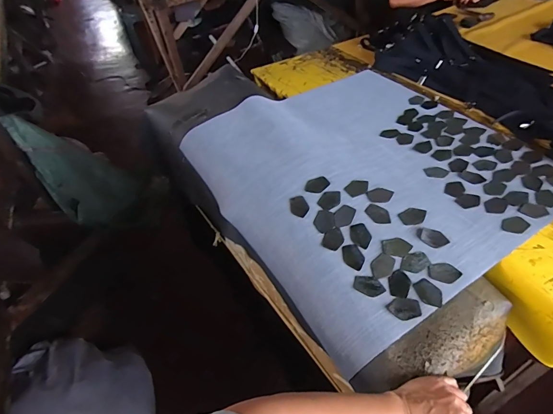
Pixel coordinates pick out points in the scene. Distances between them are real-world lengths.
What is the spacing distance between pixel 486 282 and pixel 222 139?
2.227 feet

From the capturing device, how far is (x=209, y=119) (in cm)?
98.9

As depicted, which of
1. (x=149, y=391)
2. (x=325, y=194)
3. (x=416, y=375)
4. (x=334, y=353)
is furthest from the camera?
(x=149, y=391)

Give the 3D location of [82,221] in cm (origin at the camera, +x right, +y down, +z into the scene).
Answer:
(-96.0, 7.0, 173.7)

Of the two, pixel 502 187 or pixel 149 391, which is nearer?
pixel 502 187

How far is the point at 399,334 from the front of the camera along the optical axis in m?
0.537

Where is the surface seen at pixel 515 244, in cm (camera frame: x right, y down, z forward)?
(45.7, 7.1, 60.6)

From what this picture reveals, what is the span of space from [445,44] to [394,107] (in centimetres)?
33.5

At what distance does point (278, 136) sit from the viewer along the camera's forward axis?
87.4 centimetres

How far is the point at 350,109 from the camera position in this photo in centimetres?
98.7

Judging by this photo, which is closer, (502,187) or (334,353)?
(334,353)

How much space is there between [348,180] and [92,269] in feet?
4.522

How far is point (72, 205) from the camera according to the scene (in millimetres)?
1656

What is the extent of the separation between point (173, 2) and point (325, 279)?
256.8 cm

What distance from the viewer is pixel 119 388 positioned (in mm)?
1137

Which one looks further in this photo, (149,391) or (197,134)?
(149,391)

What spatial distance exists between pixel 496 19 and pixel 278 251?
149.4cm

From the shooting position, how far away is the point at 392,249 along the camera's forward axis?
0.628 m

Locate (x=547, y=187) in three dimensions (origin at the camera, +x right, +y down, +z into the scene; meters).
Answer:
(0.596, -0.044, 0.695)

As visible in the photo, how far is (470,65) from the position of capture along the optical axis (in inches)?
40.37

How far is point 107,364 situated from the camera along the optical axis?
125.6 centimetres

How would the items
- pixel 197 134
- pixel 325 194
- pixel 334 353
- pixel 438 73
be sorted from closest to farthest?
pixel 334 353 < pixel 325 194 < pixel 197 134 < pixel 438 73

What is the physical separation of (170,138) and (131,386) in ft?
2.719
